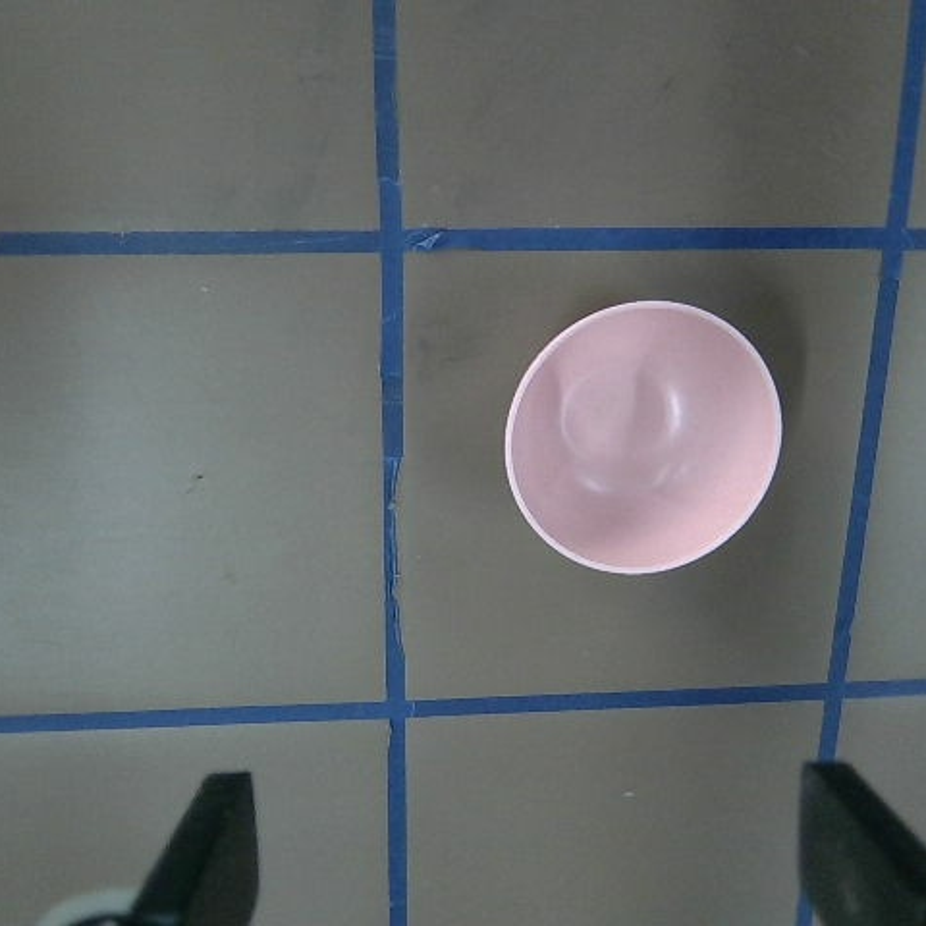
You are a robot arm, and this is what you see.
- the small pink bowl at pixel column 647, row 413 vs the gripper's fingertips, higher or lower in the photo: higher
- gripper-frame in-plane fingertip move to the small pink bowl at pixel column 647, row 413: right: 77 mm; up: 55 mm
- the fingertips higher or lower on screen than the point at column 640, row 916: higher
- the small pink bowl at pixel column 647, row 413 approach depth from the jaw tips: 272 mm
